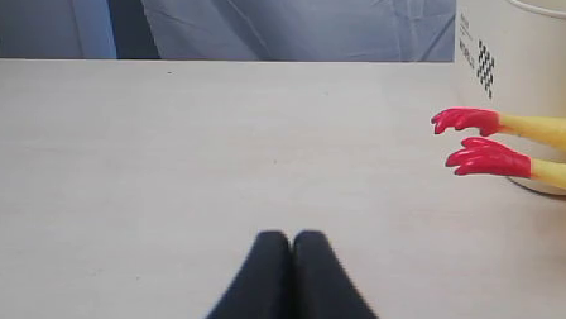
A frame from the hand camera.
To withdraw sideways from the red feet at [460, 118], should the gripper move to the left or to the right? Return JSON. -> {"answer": "left"}
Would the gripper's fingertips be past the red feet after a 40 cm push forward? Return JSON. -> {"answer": true}
